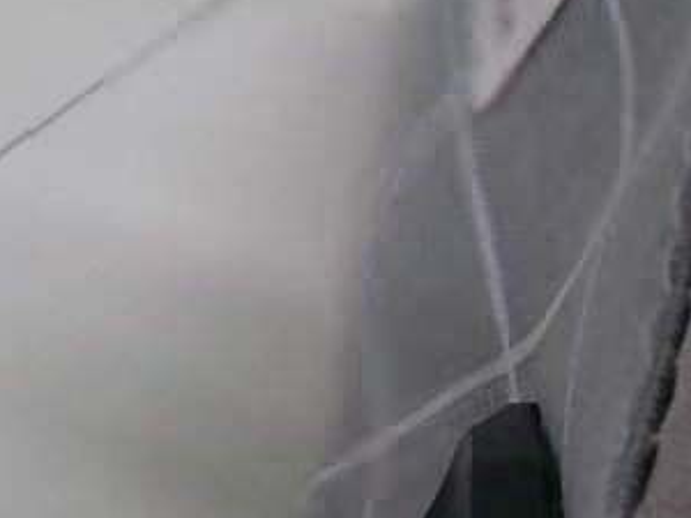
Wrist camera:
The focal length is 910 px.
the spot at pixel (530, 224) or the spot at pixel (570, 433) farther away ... the spot at pixel (530, 224)
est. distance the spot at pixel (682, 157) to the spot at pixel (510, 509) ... 30mm
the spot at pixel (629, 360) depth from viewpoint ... 65mm
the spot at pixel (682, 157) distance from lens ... 68mm
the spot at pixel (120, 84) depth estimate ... 281mm
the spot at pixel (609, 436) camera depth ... 64mm
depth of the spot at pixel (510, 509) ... 69mm
